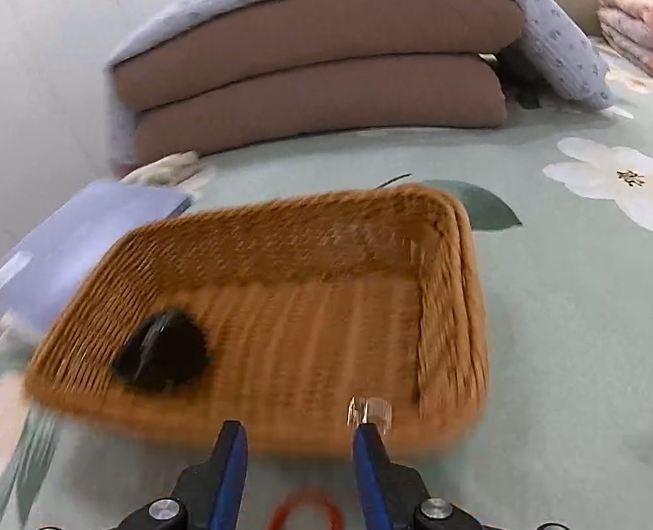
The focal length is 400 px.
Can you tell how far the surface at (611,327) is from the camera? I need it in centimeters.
21.8 centimeters
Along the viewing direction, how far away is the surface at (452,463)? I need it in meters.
0.181 meters
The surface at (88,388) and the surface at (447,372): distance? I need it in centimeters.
25.0 centimeters
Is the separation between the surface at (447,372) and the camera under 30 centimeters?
yes
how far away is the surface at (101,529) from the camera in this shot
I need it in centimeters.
18.2 centimeters
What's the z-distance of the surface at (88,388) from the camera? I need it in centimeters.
25.2 centimeters
